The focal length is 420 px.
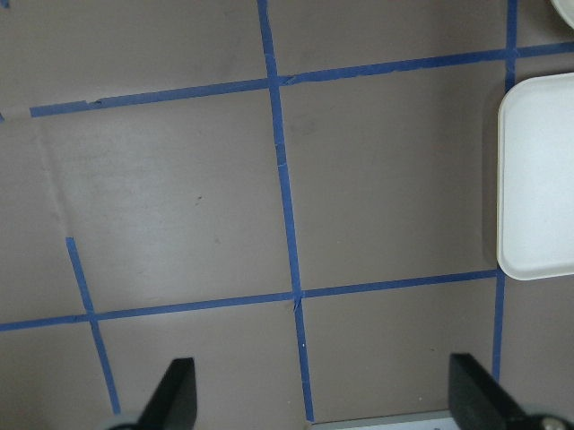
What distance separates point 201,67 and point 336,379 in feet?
1.311

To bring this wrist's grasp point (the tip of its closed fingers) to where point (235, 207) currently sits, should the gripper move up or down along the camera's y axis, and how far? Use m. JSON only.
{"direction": "up", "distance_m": 0.066}

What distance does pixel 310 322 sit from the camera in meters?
0.502

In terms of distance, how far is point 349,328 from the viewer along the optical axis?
0.504 metres

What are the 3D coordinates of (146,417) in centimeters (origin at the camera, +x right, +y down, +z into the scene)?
(-3.8, 5.4, 11.1)

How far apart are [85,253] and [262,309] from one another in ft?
0.693

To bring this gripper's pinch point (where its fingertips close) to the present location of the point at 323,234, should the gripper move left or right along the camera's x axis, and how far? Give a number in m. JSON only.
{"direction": "right", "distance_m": 0.027}

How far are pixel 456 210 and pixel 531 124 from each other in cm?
11.4

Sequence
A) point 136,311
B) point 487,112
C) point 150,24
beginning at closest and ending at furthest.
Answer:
point 150,24 < point 487,112 < point 136,311

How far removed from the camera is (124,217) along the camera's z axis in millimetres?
459

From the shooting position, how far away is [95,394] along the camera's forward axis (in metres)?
0.532

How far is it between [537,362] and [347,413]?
248 mm

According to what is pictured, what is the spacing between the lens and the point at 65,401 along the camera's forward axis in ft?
1.754

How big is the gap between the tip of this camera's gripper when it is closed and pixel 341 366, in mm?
388

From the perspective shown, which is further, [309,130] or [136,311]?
[136,311]

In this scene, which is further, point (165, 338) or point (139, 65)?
point (165, 338)

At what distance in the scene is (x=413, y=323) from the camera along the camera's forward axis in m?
0.503

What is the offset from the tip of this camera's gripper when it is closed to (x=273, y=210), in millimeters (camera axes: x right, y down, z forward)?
(-28, -63, 298)

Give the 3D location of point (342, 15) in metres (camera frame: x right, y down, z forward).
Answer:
(0.051, -0.191, 0.399)

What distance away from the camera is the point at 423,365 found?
52.2cm

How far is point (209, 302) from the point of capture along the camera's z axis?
49.2 cm

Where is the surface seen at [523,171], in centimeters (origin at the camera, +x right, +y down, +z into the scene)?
(25.1, -4.7, 44.6)

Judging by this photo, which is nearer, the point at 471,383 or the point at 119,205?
the point at 471,383

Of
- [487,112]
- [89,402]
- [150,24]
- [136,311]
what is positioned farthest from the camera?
[89,402]

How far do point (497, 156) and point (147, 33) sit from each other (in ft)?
1.238

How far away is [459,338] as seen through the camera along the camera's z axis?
0.510 meters
